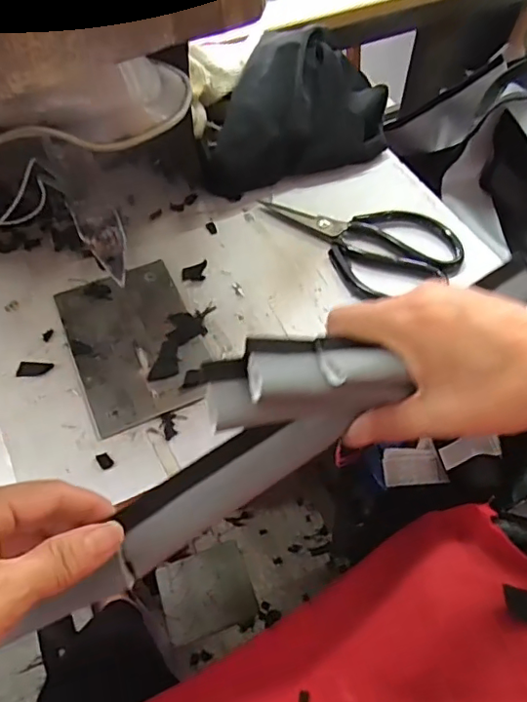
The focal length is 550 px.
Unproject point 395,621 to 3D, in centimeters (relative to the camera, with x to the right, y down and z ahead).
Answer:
(11.7, 23.9, 48.8)

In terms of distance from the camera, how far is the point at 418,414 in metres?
0.27

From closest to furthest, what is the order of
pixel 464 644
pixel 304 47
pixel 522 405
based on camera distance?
pixel 522 405 < pixel 464 644 < pixel 304 47

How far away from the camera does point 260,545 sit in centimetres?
100.0

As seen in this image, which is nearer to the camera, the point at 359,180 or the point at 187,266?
the point at 187,266

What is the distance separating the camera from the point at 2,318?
43.7 cm

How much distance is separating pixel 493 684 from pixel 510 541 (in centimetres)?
11.7

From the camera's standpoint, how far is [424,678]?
447mm

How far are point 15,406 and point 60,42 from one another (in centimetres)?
25.4

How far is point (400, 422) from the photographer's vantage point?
0.28 metres

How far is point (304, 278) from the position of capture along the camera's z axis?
1.504ft

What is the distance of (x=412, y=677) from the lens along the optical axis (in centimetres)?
45.1

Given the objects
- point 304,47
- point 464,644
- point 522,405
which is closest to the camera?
point 522,405

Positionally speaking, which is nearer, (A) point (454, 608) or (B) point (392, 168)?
(A) point (454, 608)

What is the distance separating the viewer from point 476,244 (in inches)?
18.46

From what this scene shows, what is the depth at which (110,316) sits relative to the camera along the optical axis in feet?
1.43

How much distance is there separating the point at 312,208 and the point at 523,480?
31.3 centimetres

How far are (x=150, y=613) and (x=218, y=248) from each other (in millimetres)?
705

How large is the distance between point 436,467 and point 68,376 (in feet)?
1.30

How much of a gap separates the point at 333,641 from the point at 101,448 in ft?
0.95

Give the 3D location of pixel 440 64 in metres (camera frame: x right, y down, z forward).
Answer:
(0.239, -0.387, 0.746)

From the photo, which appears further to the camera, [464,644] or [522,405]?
[464,644]

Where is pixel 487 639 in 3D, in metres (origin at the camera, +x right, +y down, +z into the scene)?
(0.182, 0.234, 0.448)
